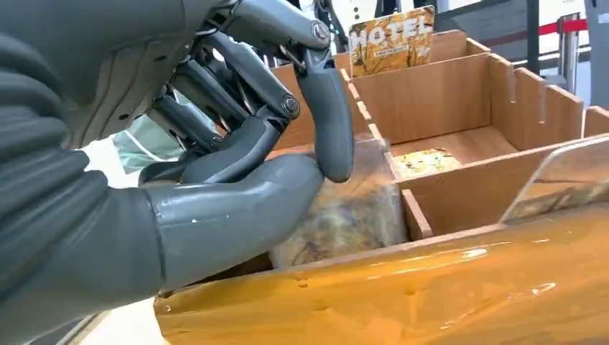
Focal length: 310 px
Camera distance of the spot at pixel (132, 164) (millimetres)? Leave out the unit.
747
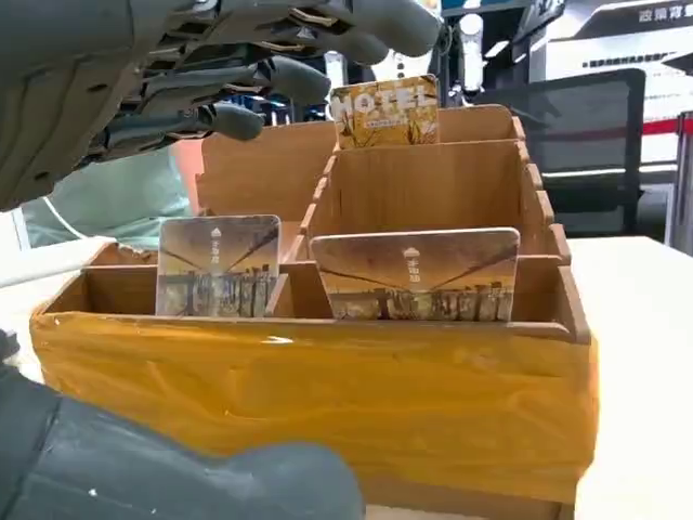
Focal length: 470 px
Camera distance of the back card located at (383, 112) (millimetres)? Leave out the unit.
256
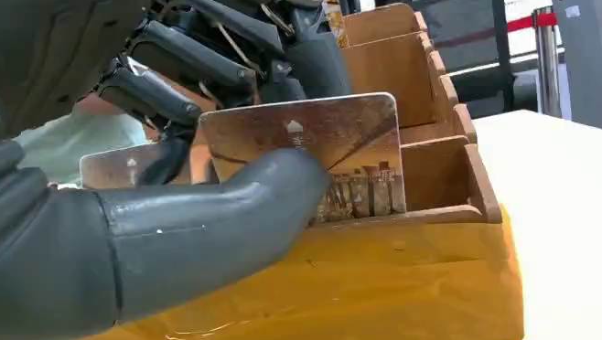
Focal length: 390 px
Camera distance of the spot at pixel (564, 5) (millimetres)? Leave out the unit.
1160
